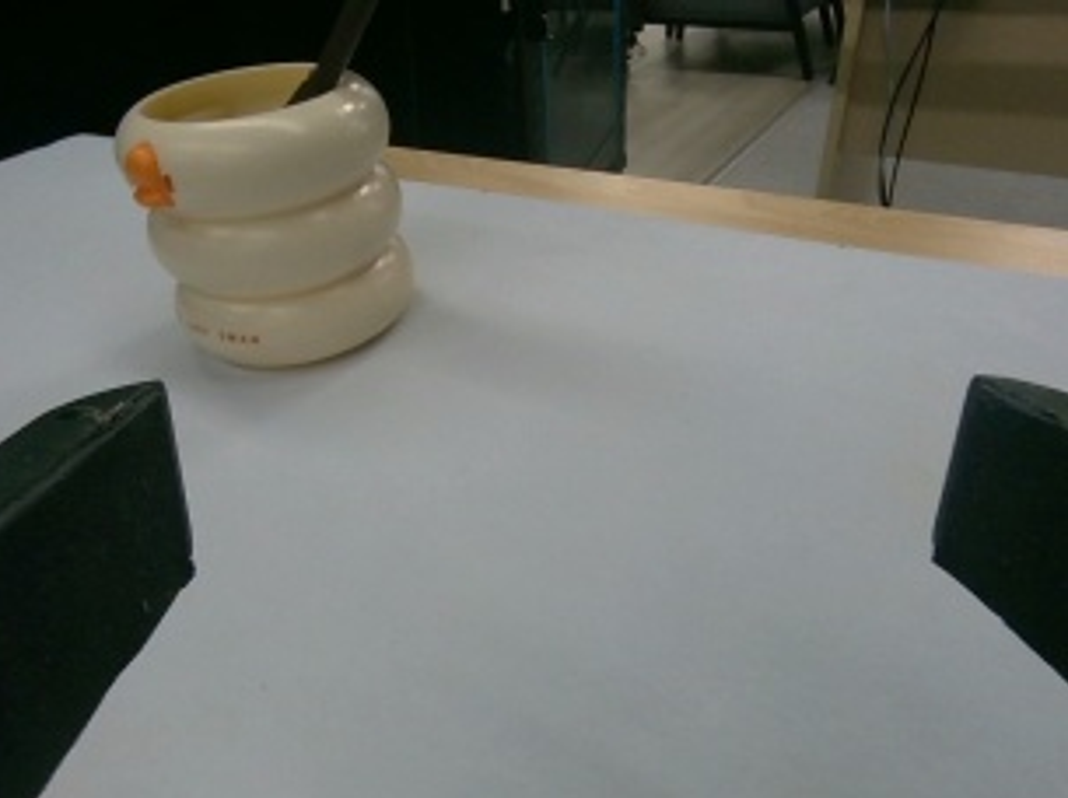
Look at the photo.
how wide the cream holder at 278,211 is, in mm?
Close to 98mm.
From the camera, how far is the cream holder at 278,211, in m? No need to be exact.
Its depth is about 0.27m.
